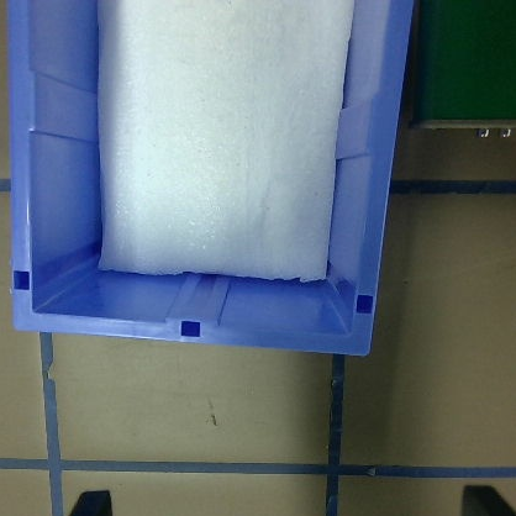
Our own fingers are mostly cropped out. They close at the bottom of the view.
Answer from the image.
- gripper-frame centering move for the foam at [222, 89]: 2.4 centimetres left, then 17.1 centimetres up
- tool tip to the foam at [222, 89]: 29.7 centimetres
